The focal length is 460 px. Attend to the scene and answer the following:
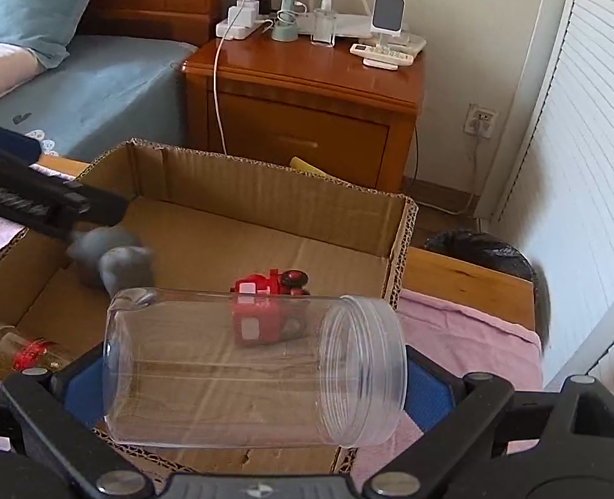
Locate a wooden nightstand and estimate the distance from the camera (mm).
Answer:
(307, 99), 855 mm

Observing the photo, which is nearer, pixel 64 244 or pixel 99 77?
pixel 64 244

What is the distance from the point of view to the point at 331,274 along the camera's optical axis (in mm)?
364

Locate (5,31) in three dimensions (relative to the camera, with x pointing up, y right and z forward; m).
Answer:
(0.479, -0.645, 0.777)

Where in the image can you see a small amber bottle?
(19,348)

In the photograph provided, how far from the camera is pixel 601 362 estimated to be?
498mm

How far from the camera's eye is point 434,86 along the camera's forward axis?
1.160 metres

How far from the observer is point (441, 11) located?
40.42 inches

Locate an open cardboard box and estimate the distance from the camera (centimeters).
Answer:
(403, 237), 31.7 centimeters

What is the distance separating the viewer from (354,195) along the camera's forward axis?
13.98 inches

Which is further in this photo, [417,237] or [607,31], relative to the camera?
[417,237]

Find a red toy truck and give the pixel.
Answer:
(263,304)

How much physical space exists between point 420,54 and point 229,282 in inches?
35.22

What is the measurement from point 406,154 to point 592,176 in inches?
14.47

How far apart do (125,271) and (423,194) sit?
119.6 centimetres

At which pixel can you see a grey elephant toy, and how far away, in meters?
(112, 259), 0.288 meters

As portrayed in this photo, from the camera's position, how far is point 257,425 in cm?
10.5

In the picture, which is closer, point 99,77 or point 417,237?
point 99,77

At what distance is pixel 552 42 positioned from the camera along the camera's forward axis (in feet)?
3.175

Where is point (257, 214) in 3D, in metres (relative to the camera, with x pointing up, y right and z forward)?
(0.030, -0.042, 0.391)

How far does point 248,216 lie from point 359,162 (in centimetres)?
57.5

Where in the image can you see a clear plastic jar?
[252, 367]

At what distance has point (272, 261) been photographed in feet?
1.208
